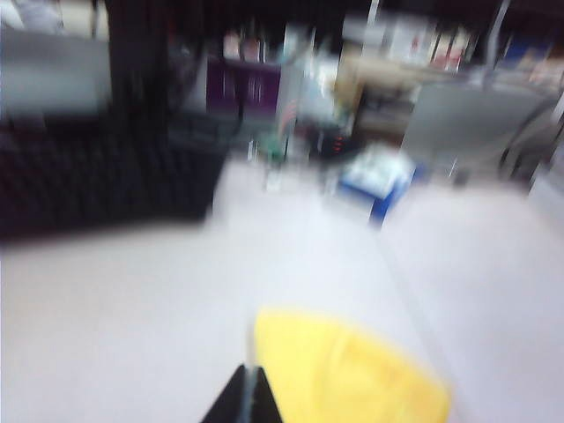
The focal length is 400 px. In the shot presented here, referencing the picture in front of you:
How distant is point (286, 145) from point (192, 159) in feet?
0.627

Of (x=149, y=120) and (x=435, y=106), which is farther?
(x=435, y=106)

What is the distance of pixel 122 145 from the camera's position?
52.0 cm

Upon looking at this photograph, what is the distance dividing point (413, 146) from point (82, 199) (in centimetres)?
53.6

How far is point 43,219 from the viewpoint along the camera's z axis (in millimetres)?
411

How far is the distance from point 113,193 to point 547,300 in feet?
1.712

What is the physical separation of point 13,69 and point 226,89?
1.009 feet

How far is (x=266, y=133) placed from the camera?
675 millimetres

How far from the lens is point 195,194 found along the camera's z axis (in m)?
0.482

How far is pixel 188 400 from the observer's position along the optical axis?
0.312 meters

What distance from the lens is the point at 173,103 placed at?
605 mm

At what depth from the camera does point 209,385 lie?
0.324 metres

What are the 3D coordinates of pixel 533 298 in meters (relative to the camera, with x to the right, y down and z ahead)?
(0.290, 0.102, 0.477)

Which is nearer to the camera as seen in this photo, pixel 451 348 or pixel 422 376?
pixel 422 376

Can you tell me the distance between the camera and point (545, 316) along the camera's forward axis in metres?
0.453

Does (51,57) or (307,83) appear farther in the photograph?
(307,83)

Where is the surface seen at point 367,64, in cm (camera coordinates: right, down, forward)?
(15.0, -28.7, 77.8)

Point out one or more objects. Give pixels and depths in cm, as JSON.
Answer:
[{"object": "rag", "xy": [344, 374], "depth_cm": 29.7}]
